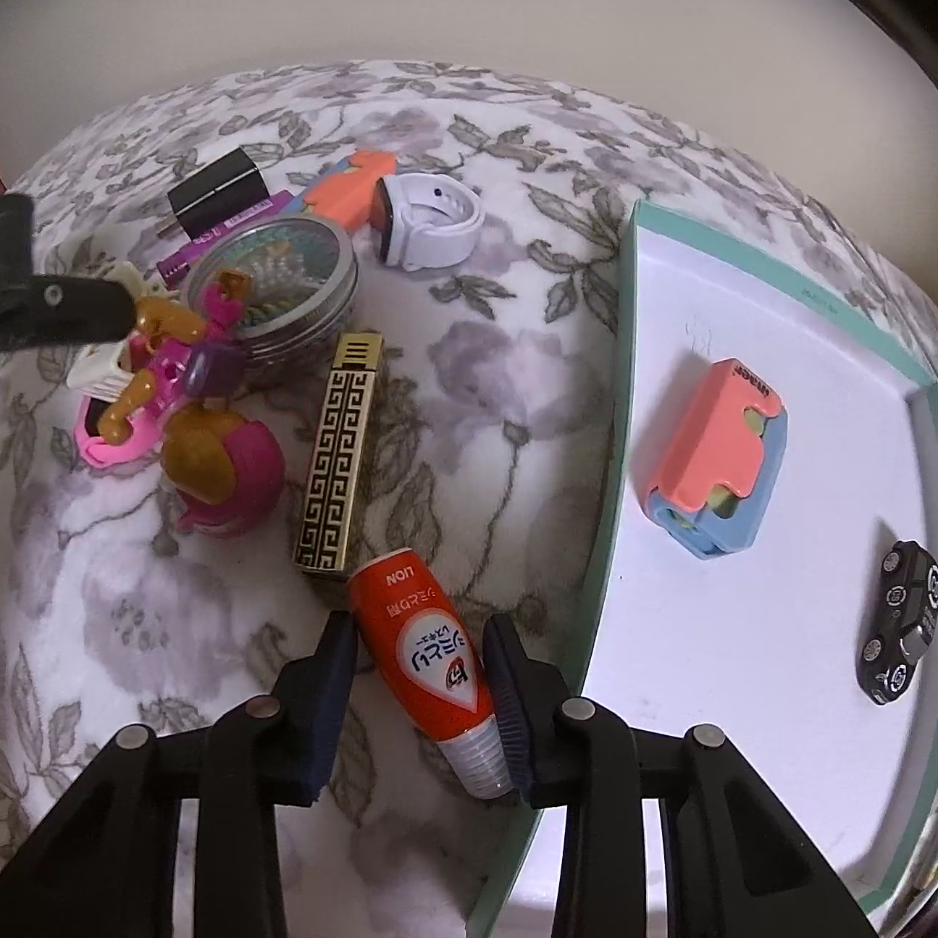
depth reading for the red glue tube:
10.8 centimeters
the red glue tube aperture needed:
2.3 centimeters
